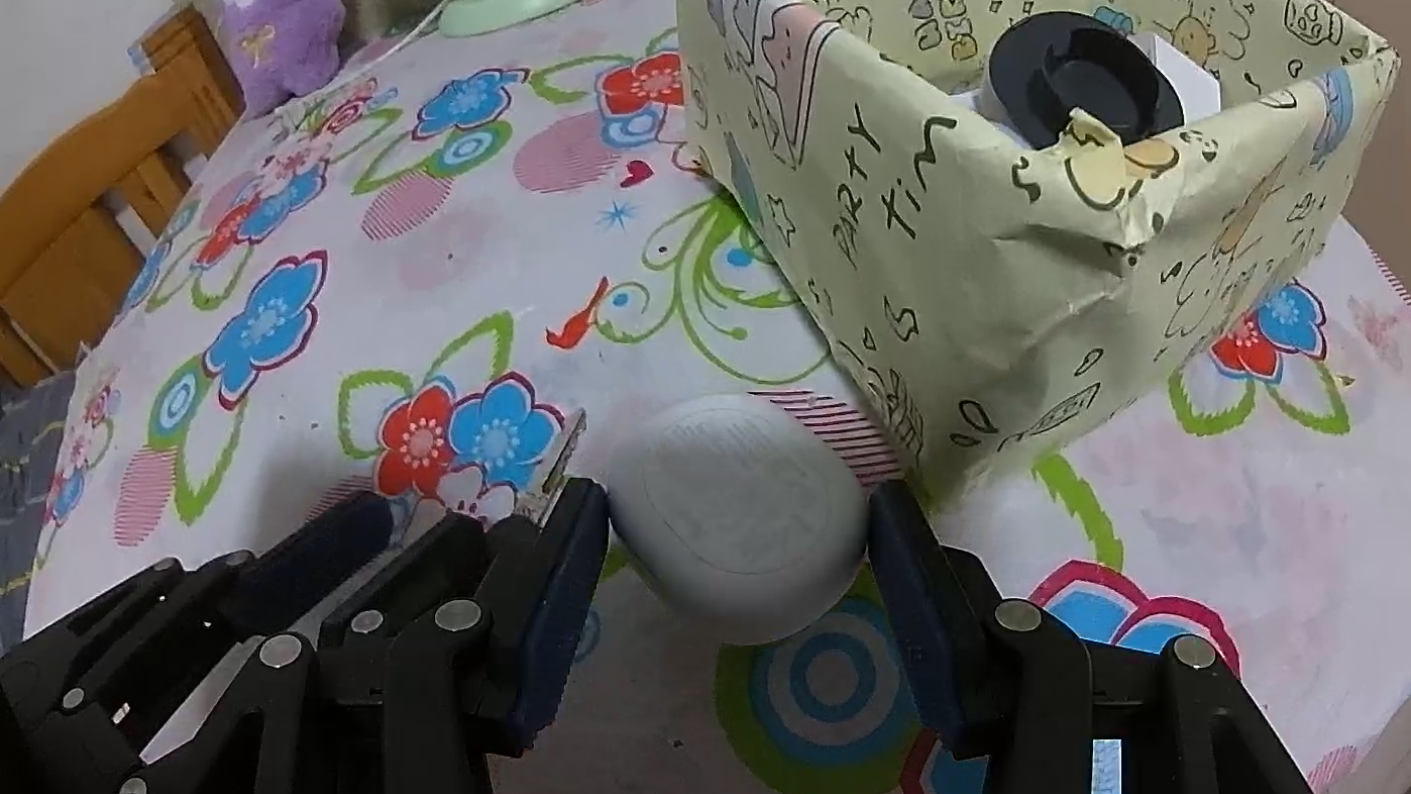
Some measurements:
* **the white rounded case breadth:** 1.7 inches.
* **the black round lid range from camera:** 6.2 inches.
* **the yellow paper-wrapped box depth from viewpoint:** 2.9 inches.
